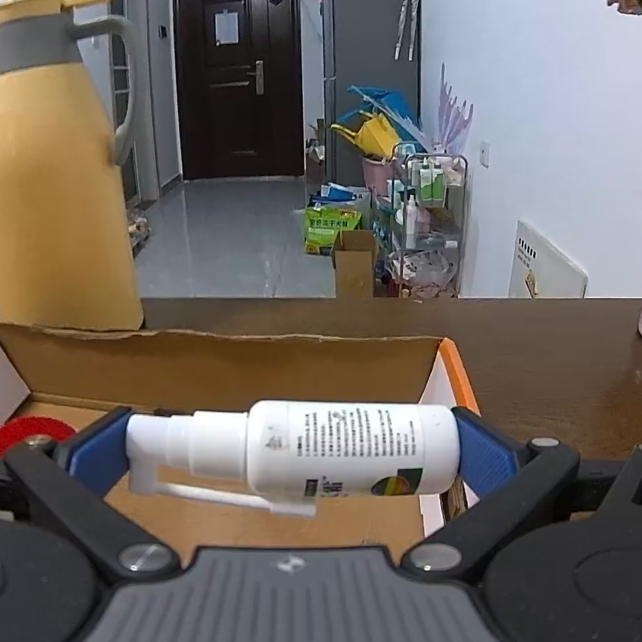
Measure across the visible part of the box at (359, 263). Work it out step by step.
Physical size ≈ 17.6 cm
Endpoints: (332, 263), (375, 263)
Apparent size = 375 − 332 = 43 px
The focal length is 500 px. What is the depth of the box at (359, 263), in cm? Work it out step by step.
Distance from the camera = focal length × physical size ÷ apparent size = 500 × 17.6 ÷ 43 = 204.7 cm
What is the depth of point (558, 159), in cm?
105.6
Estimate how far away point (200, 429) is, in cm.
12.2
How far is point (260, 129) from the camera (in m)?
4.28
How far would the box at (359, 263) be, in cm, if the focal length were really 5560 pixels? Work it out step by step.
Distance from the camera = focal length × physical size ÷ apparent size = 5560 × 17.6 ÷ 43 = 2275.7 cm
